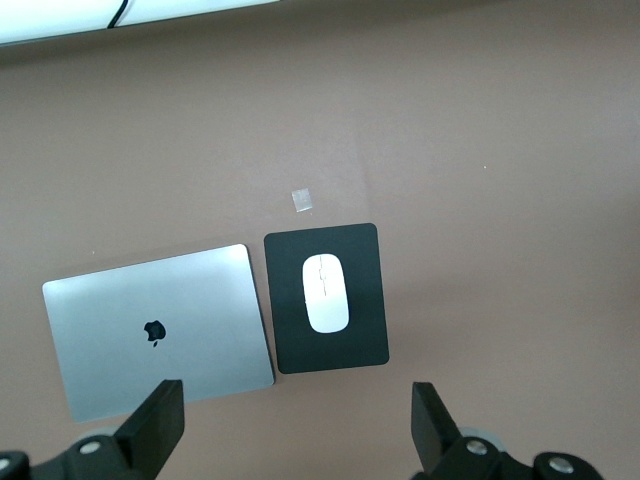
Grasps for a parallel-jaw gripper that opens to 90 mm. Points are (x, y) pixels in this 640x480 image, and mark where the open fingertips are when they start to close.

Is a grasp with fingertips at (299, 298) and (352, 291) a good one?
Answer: Yes

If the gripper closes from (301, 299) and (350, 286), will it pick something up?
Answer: Yes

